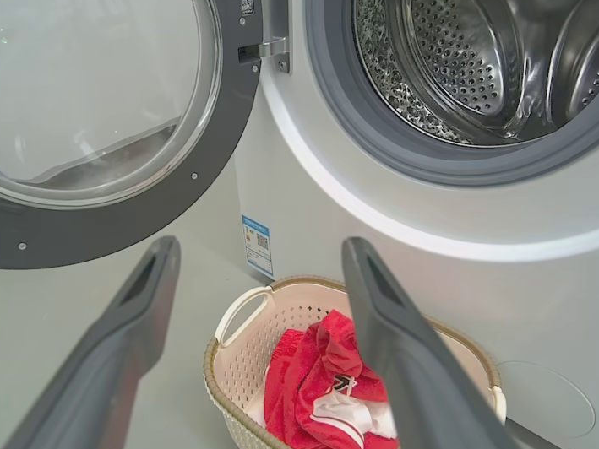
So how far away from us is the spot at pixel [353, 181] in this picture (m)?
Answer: I'd estimate 0.542 metres.
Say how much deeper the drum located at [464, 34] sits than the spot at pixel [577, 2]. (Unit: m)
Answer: It's 0.114 metres farther away.
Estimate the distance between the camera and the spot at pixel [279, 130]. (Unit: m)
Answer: I'd say 0.552 metres.
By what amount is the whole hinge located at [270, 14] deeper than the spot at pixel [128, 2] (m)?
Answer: Roughly 0.128 metres.
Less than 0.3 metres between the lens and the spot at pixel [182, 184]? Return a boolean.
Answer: false
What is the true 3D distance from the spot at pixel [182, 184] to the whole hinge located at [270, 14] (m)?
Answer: They're about 0.222 metres apart.
